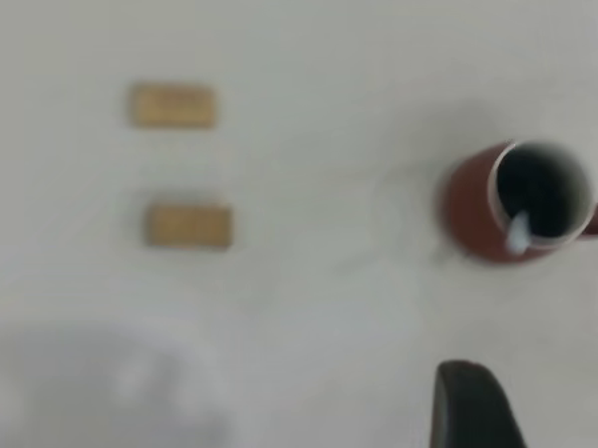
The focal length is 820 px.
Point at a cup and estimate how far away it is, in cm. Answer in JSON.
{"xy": [539, 180], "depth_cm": 61.1}
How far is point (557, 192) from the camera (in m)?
0.603
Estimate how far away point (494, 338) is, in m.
0.643
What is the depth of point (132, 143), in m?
0.617
